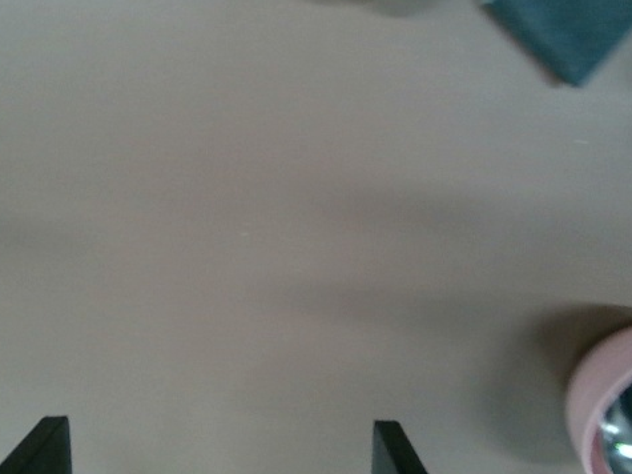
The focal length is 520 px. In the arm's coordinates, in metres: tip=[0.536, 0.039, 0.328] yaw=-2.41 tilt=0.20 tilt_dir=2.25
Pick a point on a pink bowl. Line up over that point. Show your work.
Pink bowl: at (627, 354)
Going straight down, the gripper lands at: (248, 199)
Offset right in the picture ≈ 0.336 m
Offset up in the picture ≈ -0.128 m
Picture right, in the arm's axes = (cos(yaw), sin(yaw)) = (cos(-2.41), sin(-2.41)) = (-0.744, -0.668)
Picture up, in the arm's axes = (-sin(yaw), cos(yaw)) = (0.668, -0.744)
Move = offset right × picture right + offset up × picture up = 0.336 × (-0.744, -0.668) + (-0.128) × (0.668, -0.744) = (-0.335, -0.129) m
New position = tip + move = (0.536, 0.039) + (-0.335, -0.129) = (0.201, -0.090) m
Length of the move = √((-0.335)² + (-0.129)²) = 0.359 m
Lined up already (within 0.02 m)? 0.359 ≥ 0.02, so no
